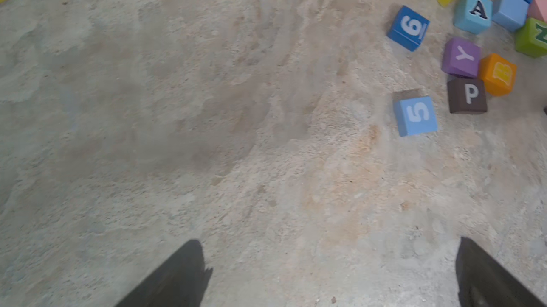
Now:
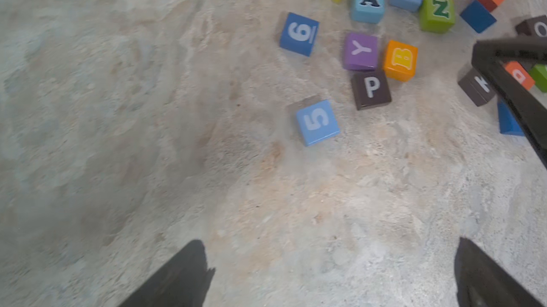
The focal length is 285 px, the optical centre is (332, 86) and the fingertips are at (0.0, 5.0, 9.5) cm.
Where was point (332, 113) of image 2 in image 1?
[432, 110]
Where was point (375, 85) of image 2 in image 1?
[474, 93]
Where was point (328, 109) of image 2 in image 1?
[429, 105]
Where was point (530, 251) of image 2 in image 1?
out of view
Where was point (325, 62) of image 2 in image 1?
[425, 61]
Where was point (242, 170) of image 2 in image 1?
[340, 144]
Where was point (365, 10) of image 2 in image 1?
[472, 20]
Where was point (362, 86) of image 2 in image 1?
[461, 91]
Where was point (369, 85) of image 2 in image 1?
[469, 91]
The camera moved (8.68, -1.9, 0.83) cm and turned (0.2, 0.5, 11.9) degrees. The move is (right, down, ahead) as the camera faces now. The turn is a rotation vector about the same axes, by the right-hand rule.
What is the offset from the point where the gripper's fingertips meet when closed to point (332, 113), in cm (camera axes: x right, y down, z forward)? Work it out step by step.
Same point in image 1: (432, 110)
Lens distortion: small
Without the rotation = (432, 110) rotated by (-0.2, -0.5, -11.9) degrees = (432, 90)
Parallax in x = 432 − 332 = 100 px
Pixels from centre = 432 − 332 = 100 px
Depth = (focal length × move right − pixels from centre × move ahead) ÷ parallax = (285 × 8.68 − 100 × 0.83) ÷ 100 = (2473.8 − 83) ÷ 100 = 2390.8 ÷ 100 = 23.9 cm
Right of the camera ≈ -0.1 cm
Down from the camera ≈ 2.1 cm
From the fingertips = (right, down, depth) − fingertips = (-0.1, 2.1, 23.9) − (0.0, 5.0, 9.5) = (-0.1, -2.9, 14.4) cm
Between the fingers? no
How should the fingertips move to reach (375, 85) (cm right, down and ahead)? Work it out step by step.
Same point in image 1: (474, 93)
Lens distortion: small
Without the rotation = (474, 93) rotated by (-0.2, -0.5, -11.9) degrees = (469, 65)
Parallax in x = 469 − 375 = 94 px
Pixels from centre = 469 − 332 = 137 px
Depth = (focal length × move right − pixels from centre × move ahead) ÷ parallax = (285 × 8.68 − 137 × 0.83) ÷ 94 = (2473.8 − 113.71) ÷ 94 = 2360.09 ÷ 94 = 25.1 cm
Right of the camera = (x − centre x) × depth ÷ focal length = (375 − 332) × 25.1 ÷ 285 = 3.8 cm
Down from the camera = (y − centre y) × depth ÷ focal length = (85 − 86) × 25.1 ÷ 285 = -0.1 cm
From the fingertips = (right, down, depth) − fingertips = (3.8, -0.1, 25.1) − (0.0, 5.0, 9.5) = (3.8, -5.1, 15.6) cm
Between the fingers? no
